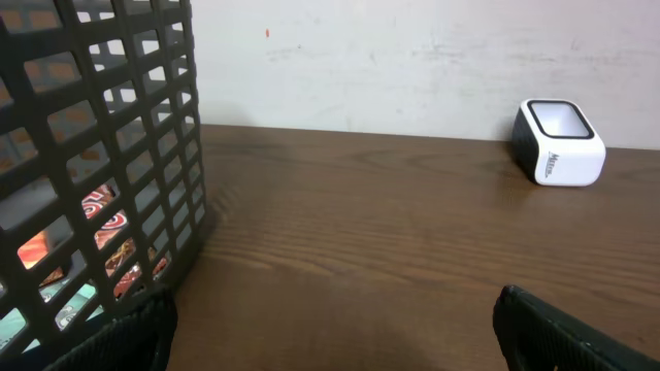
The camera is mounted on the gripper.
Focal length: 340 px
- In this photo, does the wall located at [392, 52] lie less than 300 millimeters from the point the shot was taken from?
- nope
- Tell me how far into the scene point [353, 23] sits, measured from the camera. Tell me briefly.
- 522 millimeters.
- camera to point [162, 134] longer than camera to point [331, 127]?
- nope
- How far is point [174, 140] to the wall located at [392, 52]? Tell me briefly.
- I get 393 millimeters.
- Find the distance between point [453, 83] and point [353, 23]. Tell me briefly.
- Approximately 189 millimeters.
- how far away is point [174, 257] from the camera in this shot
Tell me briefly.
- 284 millimeters, roughly.
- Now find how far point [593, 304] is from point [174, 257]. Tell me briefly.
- Straight line: 370 millimeters.
